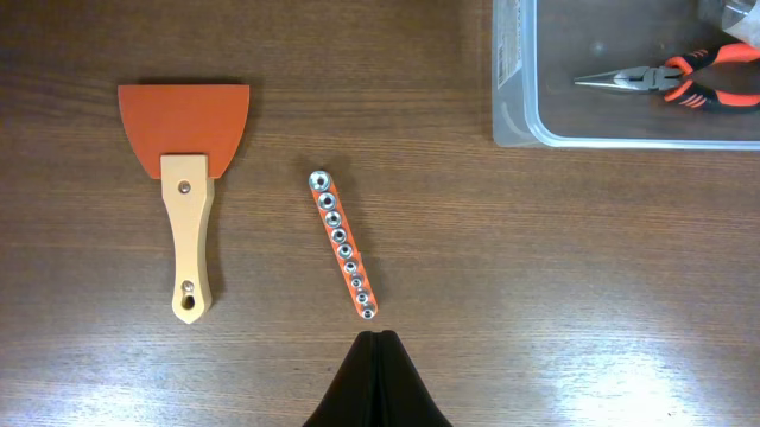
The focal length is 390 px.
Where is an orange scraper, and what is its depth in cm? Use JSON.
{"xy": [183, 119], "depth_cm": 28.9}
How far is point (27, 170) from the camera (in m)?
0.301
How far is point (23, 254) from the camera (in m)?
0.304
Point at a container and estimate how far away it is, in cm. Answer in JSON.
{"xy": [563, 40], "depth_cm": 30.9}
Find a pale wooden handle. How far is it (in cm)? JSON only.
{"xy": [185, 182], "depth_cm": 29.1}
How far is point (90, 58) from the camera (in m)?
0.299
